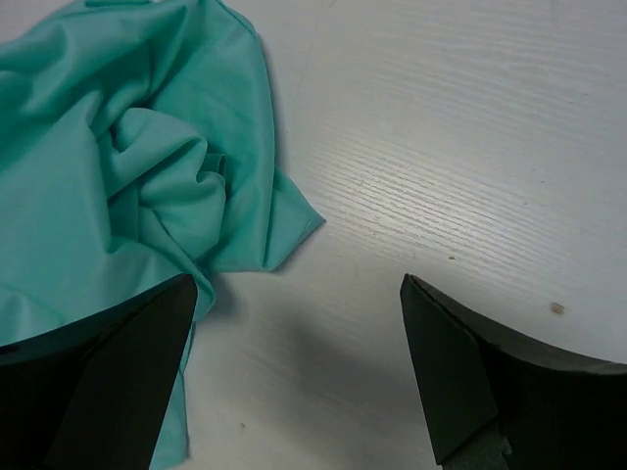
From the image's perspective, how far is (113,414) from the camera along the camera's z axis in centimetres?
8.9

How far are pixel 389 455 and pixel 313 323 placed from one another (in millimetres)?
82

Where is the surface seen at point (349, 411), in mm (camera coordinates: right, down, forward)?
(20, 96, 215)

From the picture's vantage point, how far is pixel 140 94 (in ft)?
0.738

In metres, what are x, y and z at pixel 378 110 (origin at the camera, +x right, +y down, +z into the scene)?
(0.037, -0.074, 0.218)

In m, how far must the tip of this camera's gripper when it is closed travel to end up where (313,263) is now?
0.075

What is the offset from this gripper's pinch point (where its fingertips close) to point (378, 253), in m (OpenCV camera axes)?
(0.042, -0.010, 0.065)

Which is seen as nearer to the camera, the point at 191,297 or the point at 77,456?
the point at 77,456

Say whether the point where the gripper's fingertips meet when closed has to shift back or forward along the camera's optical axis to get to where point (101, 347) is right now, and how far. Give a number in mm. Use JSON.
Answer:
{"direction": "back", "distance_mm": 66}

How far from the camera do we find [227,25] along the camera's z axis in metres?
0.219

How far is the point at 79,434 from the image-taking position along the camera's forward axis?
0.077 metres

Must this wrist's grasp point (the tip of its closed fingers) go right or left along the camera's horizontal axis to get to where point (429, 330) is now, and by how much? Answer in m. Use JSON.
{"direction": "right", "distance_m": 0.041}

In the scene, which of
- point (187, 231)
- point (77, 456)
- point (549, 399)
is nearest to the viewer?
point (549, 399)

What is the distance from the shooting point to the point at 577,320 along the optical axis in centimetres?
18.6

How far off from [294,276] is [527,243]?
126 mm

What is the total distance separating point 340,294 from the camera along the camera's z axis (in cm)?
21.9

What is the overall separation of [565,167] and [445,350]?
5.65 inches

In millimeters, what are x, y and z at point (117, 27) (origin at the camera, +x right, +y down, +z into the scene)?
(-106, -115, 204)

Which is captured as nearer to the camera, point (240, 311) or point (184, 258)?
point (184, 258)

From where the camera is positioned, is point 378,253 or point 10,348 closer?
point 10,348

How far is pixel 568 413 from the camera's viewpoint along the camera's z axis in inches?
2.12

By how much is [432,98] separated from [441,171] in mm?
41

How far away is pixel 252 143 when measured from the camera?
0.216 m

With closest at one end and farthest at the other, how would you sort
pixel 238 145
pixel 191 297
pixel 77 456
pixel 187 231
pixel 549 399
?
pixel 549 399 < pixel 77 456 < pixel 191 297 < pixel 187 231 < pixel 238 145

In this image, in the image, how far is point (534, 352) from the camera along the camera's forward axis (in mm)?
76

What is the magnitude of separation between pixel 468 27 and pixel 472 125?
54mm
